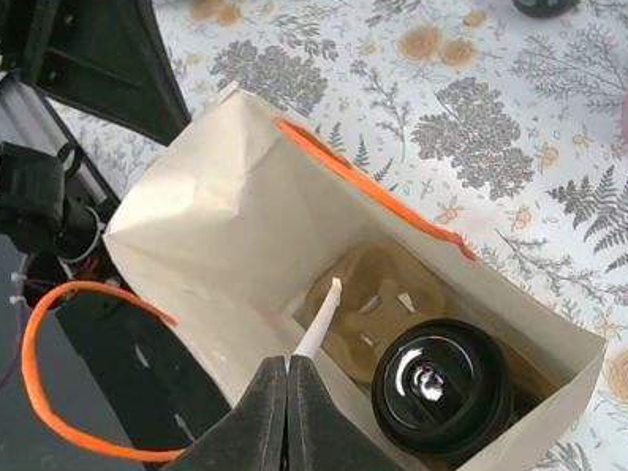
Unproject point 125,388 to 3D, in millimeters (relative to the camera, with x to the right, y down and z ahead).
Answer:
(-188, 152, 602)

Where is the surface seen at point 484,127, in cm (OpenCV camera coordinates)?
(15.2, -9.6, 56.9)

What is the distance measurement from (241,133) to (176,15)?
49.8cm

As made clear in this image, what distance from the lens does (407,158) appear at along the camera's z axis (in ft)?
1.920

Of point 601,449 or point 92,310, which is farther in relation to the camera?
point 92,310

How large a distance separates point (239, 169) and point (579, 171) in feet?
1.029

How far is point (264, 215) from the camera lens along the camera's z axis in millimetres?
389

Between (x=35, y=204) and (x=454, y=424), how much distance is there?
42.3cm

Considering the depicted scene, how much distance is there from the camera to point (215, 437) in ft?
0.303

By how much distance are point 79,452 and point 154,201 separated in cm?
37.7

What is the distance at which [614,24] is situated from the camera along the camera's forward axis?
56.2 centimetres

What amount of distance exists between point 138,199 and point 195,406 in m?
0.293

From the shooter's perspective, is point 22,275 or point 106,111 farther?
point 22,275

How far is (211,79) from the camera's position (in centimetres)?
71.2

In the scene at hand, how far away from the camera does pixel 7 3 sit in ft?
0.947

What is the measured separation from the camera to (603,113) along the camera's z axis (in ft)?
1.756

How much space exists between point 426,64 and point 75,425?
500 mm

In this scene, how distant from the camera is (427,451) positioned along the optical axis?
1.200 feet

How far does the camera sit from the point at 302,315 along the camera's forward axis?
1.701ft

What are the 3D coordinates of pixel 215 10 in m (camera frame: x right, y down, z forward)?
(-0.116, -0.264, 0.751)

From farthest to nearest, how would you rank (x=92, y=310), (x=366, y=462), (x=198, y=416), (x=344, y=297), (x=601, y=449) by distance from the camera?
(x=92, y=310)
(x=198, y=416)
(x=344, y=297)
(x=601, y=449)
(x=366, y=462)

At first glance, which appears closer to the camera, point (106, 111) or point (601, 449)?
point (106, 111)

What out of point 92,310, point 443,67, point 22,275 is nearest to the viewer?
point 443,67
